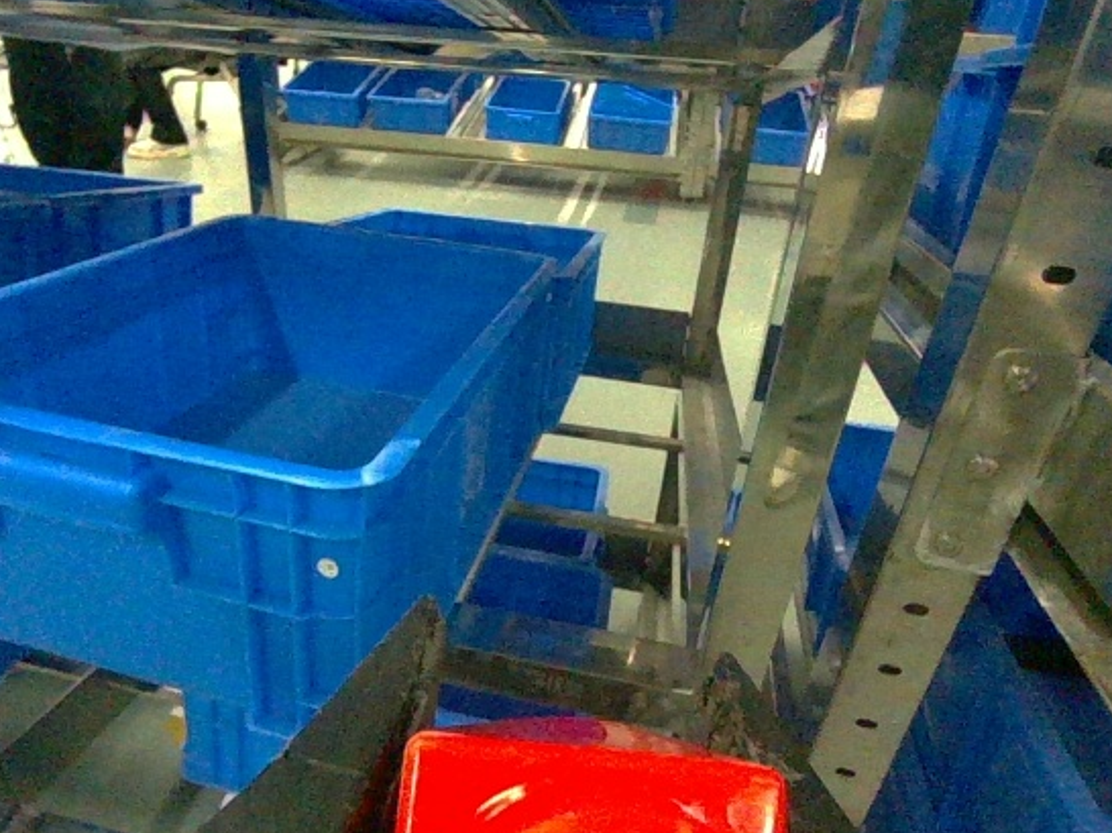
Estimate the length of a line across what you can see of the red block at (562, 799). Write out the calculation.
True size: about 3.1 cm
Endpoints: (402, 799), (787, 799)
Size in pixels = 787 - 402 = 385 px
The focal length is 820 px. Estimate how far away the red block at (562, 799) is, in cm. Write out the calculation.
Depth = focal length * true size / size in pixels = 820 * 3.1 / 385 = 6.6 cm
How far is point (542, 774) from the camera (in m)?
0.064
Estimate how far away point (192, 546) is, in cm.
37.9
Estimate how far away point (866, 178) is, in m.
0.320
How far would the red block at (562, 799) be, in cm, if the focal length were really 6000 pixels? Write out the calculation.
Depth = focal length * true size / size in pixels = 6000 * 3.1 / 385 = 48.3 cm
